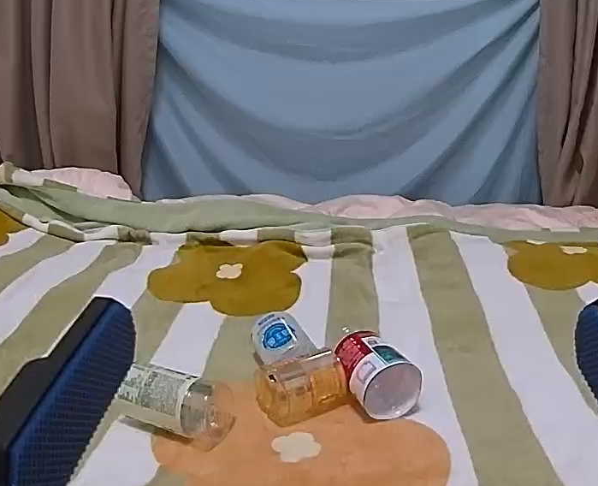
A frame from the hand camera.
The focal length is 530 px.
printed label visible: yes
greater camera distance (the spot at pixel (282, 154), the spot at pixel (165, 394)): the spot at pixel (282, 154)
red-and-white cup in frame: yes
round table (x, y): can't see any round table
